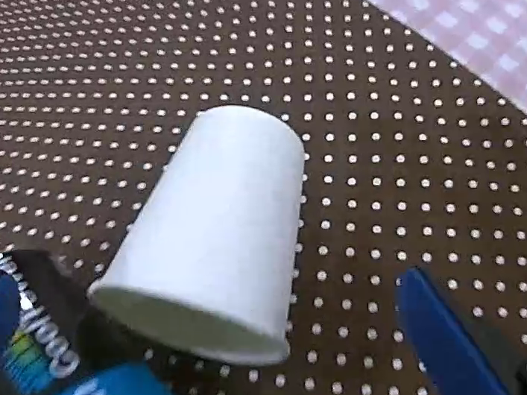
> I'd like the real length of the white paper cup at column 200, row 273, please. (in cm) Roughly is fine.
10 centimetres or so.
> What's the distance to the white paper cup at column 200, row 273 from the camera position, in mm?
Around 129 millimetres.
